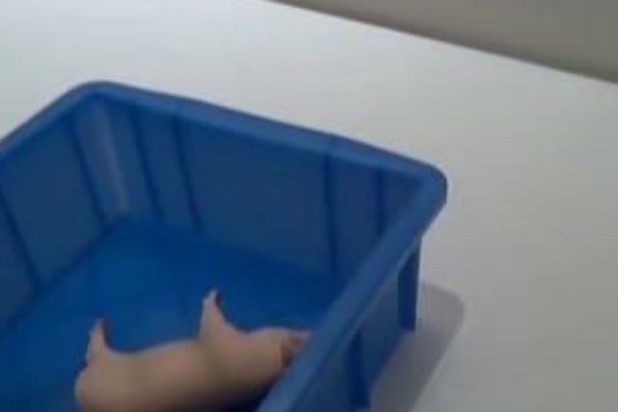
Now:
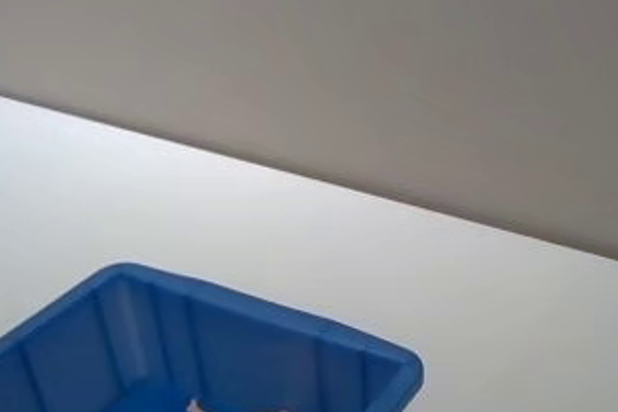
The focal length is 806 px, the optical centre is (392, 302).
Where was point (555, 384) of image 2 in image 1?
[570, 212]
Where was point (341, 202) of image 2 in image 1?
[324, 29]
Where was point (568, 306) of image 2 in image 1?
[577, 134]
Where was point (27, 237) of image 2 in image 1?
out of view
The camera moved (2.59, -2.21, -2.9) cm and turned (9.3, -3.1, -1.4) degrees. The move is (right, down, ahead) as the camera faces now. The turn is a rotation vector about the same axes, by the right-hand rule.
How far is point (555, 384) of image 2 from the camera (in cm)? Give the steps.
In image 1: (570, 212)
Lens distortion: small
With the camera's turn undone = (570, 212) rotated by (-9.3, 3.1, 1.4) degrees = (616, 348)
Parallax in x = 616 - 555 = 61 px
Pixels from centre = 616 - 392 = 224 px
Depth = (focal length · move right - pixels from centre · move ahead) / parallax = (806 · 2.59 - 224 · (-2.9)) / 61 = (2087.54 - (-649.6)) / 61 = 2737.14 / 61 = 44.9 cm
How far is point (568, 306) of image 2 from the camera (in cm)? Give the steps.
In image 1: (577, 134)
Lens distortion: small
With the camera's turn undone = (577, 134) rotated by (-9.3, 3.1, 1.4) degrees = (622, 271)
Parallax in x = 622 - 568 = 54 px
Pixels from centre = 622 - 392 = 230 px
Depth = (focal length · move right - pixels from centre · move ahead) / parallax = (806 · 2.59 - 230 · (-2.9)) / 54 = (2087.54 - (-667)) / 54 = 2754.54 / 54 = 51.0 cm
